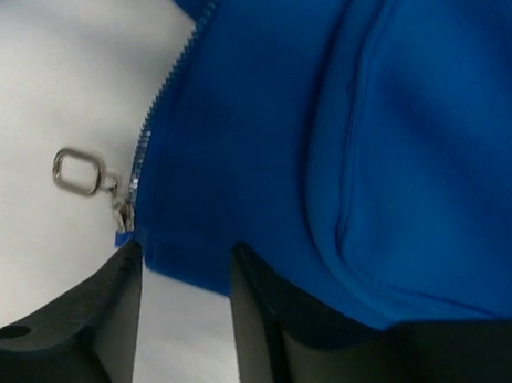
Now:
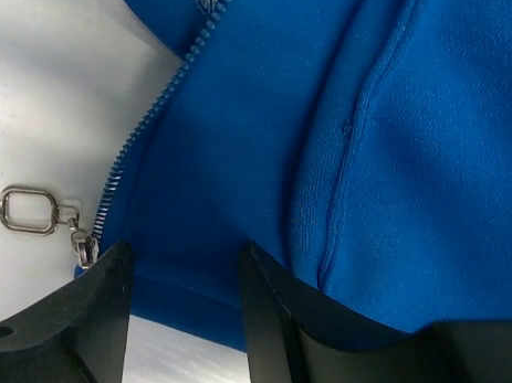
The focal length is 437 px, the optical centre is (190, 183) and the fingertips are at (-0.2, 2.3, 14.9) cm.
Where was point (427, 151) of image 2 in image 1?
[432, 107]
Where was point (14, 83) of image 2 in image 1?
[65, 54]
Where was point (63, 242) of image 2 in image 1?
[105, 206]
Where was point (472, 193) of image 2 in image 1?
[479, 149]
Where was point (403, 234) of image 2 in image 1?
[414, 194]
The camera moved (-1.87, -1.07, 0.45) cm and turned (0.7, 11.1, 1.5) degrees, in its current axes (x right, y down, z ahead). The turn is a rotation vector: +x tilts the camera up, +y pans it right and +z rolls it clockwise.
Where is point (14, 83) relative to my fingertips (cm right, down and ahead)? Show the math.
In image 1: (65, 54)
Lens distortion: small
Corrected for the turn = (65, 54) rotated by (-0.7, -11.1, -1.5) degrees = (-36, 54)
Shift in x = -36 - 14 = -50 px
Pixels from centre = -36 - 190 = -226 px
Depth = (focal length * move right - pixels from centre * move ahead) / shift = (437 * (-1.87) - (-226) * 0.45) / (-50) = (-817.19 - (-101.7)) / (-50) = -715.49 / (-50) = 14.3 cm
Right of the camera = (x - centre x) * depth / focal length = (14 - 190) * 14.3 / 437 = -5.8 cm
Down from the camera = (y - centre y) * depth / focal length = (83 - 183) * 14.3 / 437 = -3.3 cm
From the fingertips = (right, down, depth) - fingertips = (-5.8, -3.3, 14.3) - (-0.2, 2.3, 14.9) = (-5.6, -5.6, -0.6) cm
Would closing now pinch that exact spot? no
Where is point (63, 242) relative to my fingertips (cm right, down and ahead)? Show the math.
In image 1: (105, 206)
Lens distortion: small
Corrected for the turn = (105, 206) rotated by (-0.7, -11.1, -1.5) degrees = (13, 216)
Shift in x = 13 - 63 = -50 px
Pixels from centre = 13 - 190 = -177 px
Depth = (focal length * move right - pixels from centre * move ahead) / shift = (437 * (-1.87) - (-177) * 0.45) / (-50) = (-817.19 - (-79.65)) / (-50) = -737.54 / (-50) = 14.8 cm
Right of the camera = (x - centre x) * depth / focal length = (63 - 190) * 14.8 / 437 = -4.3 cm
Down from the camera = (y - centre y) * depth / focal length = (242 - 183) * 14.8 / 437 = 2.0 cm
From the fingertips = (right, down, depth) - fingertips = (-4.3, 2.0, 14.8) - (-0.2, 2.3, 14.9) = (-4.1, -0.3, -0.1) cm
Would closing now pinch that exact spot? maybe
